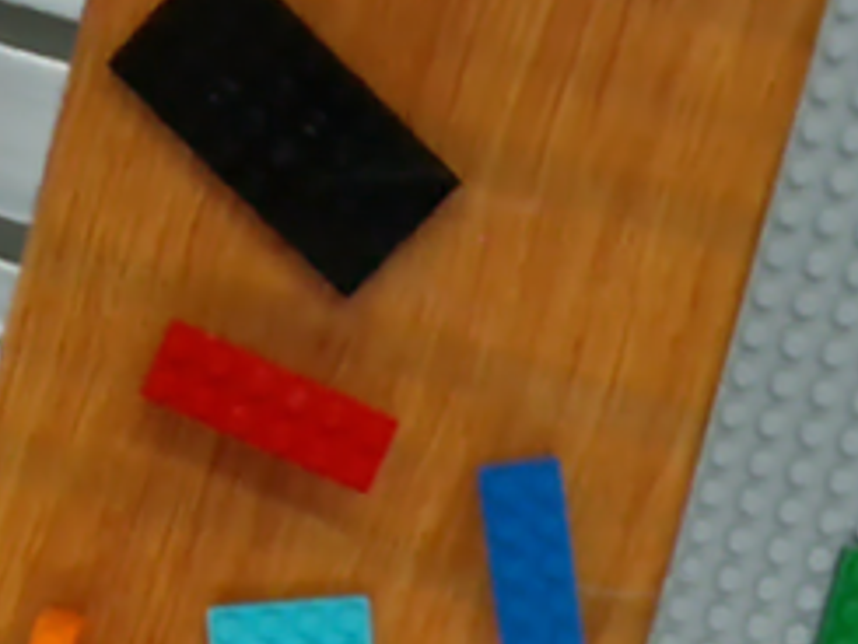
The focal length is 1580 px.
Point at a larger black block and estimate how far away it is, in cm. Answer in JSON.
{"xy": [281, 117], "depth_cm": 29.9}
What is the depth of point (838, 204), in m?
0.304
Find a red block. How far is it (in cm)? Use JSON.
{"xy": [271, 407], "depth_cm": 30.1}
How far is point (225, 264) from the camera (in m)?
0.306
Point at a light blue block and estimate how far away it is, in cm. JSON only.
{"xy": [292, 638], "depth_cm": 31.2}
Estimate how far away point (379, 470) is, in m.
0.311
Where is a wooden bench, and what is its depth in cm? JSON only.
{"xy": [642, 5], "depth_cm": 30.0}
